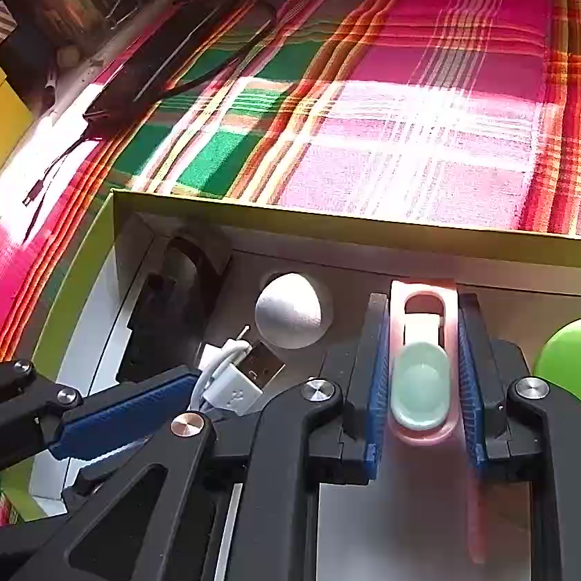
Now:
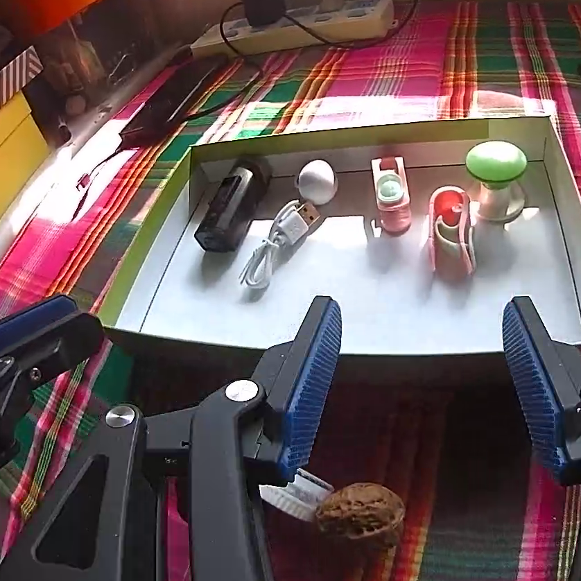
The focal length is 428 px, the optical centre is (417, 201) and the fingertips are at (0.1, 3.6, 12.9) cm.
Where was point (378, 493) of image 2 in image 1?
out of view
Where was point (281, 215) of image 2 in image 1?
[214, 370]
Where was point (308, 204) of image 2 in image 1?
[266, 349]
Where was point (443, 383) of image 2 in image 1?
out of view
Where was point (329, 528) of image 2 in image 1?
out of view
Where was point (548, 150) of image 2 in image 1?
out of view
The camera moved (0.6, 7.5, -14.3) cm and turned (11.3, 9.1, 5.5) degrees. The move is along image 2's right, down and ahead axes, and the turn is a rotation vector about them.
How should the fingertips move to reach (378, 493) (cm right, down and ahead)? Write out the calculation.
Match in image 1: out of view, so can't triangulate
Depth by eye ≈ 12.5 cm
Right of the camera ≈ -1.4 cm
Down from the camera ≈ 10.3 cm
Offset = (right, down, depth) − fingertips = (-1.4, 10.3, 12.5) − (0.1, 3.6, 12.9) = (-1.5, 6.7, -0.4) cm
Is that point where the fingertips would close? no
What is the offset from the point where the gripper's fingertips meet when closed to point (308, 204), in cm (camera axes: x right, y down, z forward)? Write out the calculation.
Match in image 1: (266, 349)
Lens distortion: large, but it mostly cancels out here
Corrected for the turn = (266, 349) rotated by (-11.3, -9.1, -5.5) degrees = (186, 489)
Parallax in y = 489 − 204 = 285 px
Pixels from centre = 489 − 201 = 288 px
Depth = (focal length × move down − pixels from centre × move ahead) / parallax = (428 × 7.5 − 288 × (-14.3)) / 285 = (3210 − (-4118.4)) / 285 = 7328.4 / 285 = 25.7 cm
Right of the camera ≈ -6.7 cm
Down from the camera ≈ 0.2 cm
Offset = (right, down, depth) − fingertips = (-6.7, 0.2, 25.7) − (0.1, 3.6, 12.9) = (-6.8, -3.4, 12.8) cm
Is that point where the fingertips would close? no
